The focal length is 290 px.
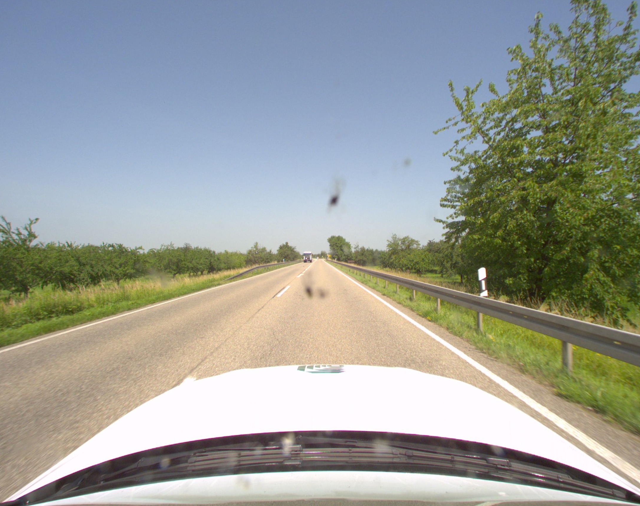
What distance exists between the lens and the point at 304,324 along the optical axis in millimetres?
6686

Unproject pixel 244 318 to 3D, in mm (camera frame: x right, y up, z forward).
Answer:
(-1900, -1628, 7171)

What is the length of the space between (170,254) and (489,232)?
139 feet

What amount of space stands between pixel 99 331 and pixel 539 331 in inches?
323

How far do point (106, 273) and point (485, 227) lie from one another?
31.8m

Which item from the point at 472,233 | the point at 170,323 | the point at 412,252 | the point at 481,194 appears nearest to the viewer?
the point at 170,323

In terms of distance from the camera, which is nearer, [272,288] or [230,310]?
[230,310]

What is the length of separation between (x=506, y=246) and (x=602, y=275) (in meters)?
2.32

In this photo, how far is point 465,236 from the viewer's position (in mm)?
9958

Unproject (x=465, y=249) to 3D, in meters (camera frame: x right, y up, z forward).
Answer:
(4.93, 0.11, 9.80)

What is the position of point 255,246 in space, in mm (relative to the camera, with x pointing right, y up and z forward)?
(-12170, 1188, 53234)

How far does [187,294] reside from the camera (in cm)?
1254

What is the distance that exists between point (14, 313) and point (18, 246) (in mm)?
19459

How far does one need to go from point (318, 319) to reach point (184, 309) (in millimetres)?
4429

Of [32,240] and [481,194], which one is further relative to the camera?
[32,240]

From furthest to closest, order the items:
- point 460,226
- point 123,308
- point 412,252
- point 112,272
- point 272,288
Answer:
point 412,252 > point 112,272 > point 272,288 > point 460,226 > point 123,308

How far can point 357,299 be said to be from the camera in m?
10.3

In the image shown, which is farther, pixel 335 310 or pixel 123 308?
pixel 123 308

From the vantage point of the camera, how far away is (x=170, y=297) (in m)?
11.2

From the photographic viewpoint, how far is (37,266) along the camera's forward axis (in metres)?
22.7

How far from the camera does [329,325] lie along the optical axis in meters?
6.37

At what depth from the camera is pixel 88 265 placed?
2607 cm

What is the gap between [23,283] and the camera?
2032cm
